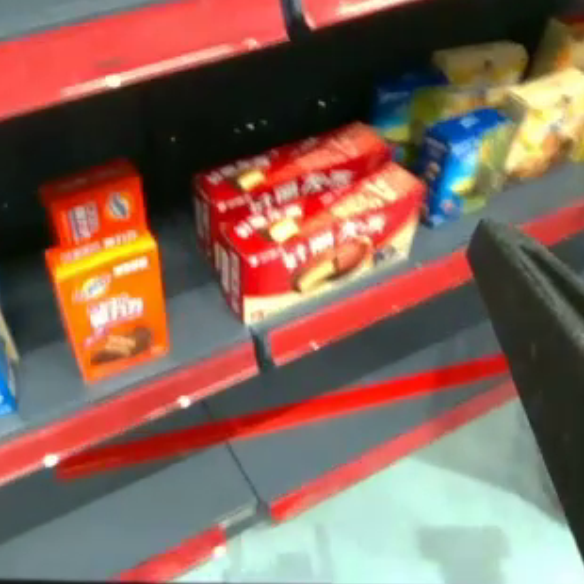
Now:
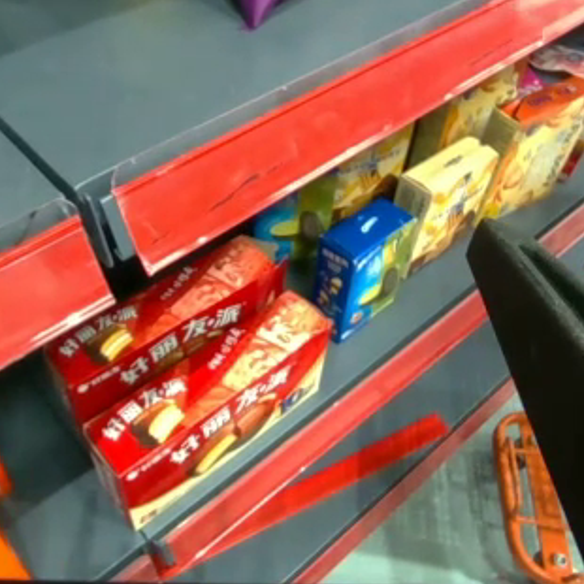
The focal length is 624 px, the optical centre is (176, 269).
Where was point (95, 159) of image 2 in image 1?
out of view
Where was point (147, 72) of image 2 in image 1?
out of view
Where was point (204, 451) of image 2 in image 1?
[308, 267]
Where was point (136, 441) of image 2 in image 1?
[259, 238]
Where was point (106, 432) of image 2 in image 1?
[237, 229]
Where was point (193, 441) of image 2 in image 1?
[301, 252]
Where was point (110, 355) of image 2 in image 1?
[245, 185]
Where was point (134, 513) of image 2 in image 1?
[247, 305]
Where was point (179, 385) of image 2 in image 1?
[297, 210]
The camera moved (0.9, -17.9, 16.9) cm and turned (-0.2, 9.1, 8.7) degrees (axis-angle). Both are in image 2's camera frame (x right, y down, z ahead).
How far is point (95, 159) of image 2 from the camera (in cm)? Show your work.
Same point in image 1: out of view, so can't triangulate
Depth ≈ 26.6 cm
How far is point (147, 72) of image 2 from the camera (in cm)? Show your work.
Same point in image 1: out of view, so can't triangulate
Depth ≈ 31.3 cm
